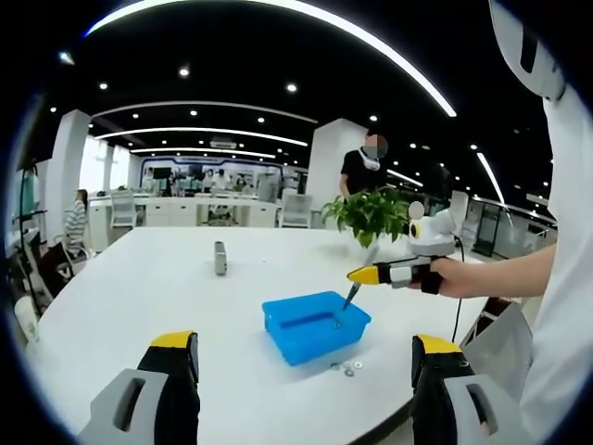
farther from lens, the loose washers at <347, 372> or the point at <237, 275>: The point at <237, 275>.
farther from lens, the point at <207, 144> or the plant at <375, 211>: The point at <207, 144>.
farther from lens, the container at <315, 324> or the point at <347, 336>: The container at <315, 324>.
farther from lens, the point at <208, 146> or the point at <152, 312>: The point at <208, 146>.
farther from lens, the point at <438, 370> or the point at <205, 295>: The point at <205, 295>.
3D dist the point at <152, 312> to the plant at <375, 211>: 79.4 cm.
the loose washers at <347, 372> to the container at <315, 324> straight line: 12.8 cm.
